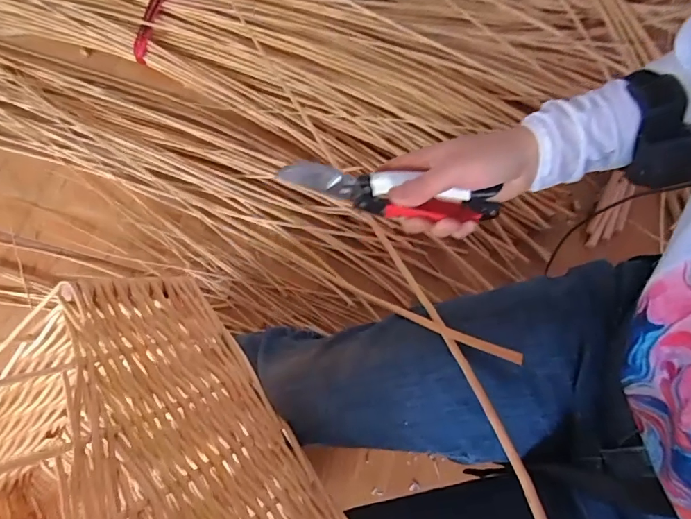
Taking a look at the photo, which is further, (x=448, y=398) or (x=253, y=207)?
(x=253, y=207)

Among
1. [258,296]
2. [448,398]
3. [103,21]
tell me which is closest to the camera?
[448,398]

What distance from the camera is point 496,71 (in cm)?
92.7

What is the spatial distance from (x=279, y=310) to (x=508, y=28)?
0.765 metres

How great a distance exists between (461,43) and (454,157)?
2.365ft

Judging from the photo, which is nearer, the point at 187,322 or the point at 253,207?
the point at 187,322

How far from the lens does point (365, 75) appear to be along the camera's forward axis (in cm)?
90.7

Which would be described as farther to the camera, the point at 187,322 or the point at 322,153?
the point at 322,153

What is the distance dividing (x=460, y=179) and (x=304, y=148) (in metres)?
0.613

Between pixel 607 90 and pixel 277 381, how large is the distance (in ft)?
1.263

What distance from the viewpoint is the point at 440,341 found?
17.17 inches

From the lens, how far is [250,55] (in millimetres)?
960

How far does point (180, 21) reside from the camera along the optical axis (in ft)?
3.257

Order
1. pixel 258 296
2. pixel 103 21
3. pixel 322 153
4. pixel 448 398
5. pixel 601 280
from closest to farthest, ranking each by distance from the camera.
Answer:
pixel 448 398 < pixel 601 280 < pixel 258 296 < pixel 322 153 < pixel 103 21

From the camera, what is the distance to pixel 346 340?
45.6cm

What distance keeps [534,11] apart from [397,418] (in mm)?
964

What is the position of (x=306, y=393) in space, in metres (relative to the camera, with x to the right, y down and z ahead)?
(-0.035, 0.123, 0.422)

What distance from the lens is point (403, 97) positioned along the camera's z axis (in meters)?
0.891

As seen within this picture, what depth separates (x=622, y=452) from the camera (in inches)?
14.30

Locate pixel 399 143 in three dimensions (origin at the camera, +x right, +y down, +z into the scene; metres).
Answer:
(0.106, -0.226, 0.896)

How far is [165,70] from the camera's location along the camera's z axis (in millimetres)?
1003

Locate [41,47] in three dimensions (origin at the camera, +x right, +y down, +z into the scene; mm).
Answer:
(-711, -497, 1078)

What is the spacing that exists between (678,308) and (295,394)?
307 mm
